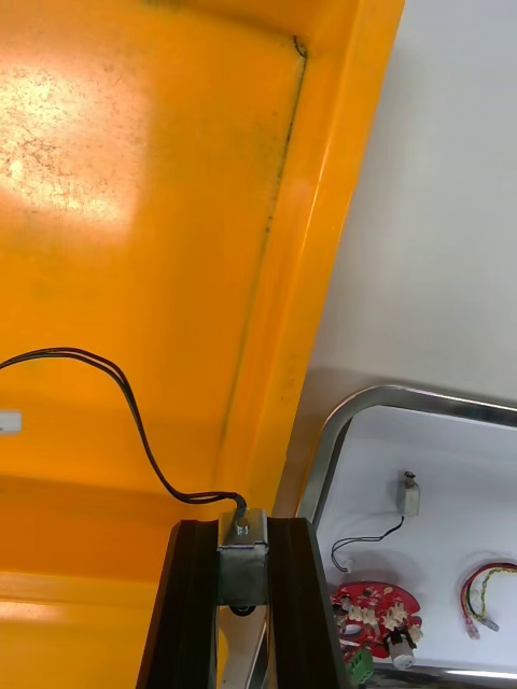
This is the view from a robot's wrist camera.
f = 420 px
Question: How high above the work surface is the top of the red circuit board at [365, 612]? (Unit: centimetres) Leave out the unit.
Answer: 1.9

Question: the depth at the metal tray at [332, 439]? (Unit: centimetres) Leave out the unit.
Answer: 23.7

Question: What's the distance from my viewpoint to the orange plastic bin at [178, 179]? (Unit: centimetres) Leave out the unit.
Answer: 22.2

